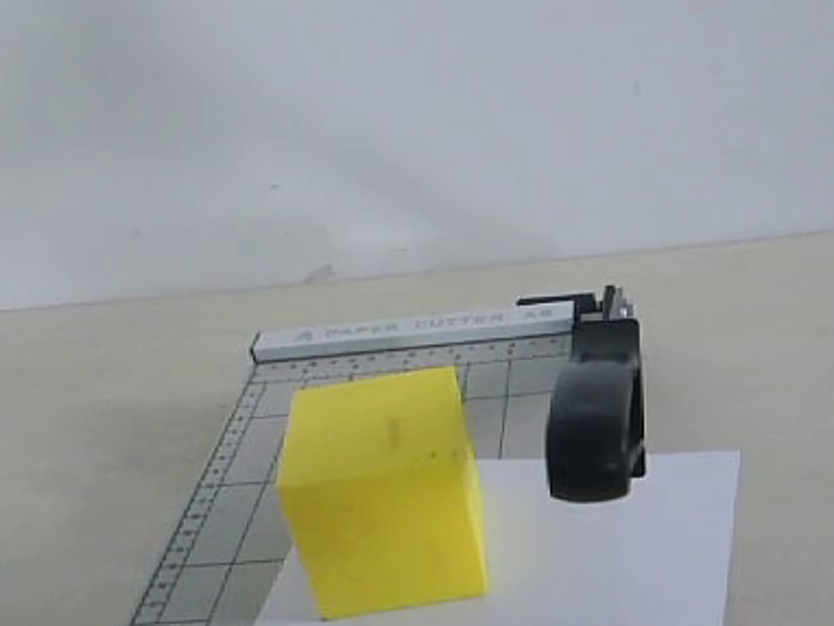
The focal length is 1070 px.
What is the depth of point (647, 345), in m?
0.567
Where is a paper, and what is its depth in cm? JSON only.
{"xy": [629, 572], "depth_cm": 37.5}
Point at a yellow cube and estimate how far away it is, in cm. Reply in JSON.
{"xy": [376, 474], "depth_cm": 34.4}
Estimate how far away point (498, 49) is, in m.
0.591
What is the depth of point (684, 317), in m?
0.584
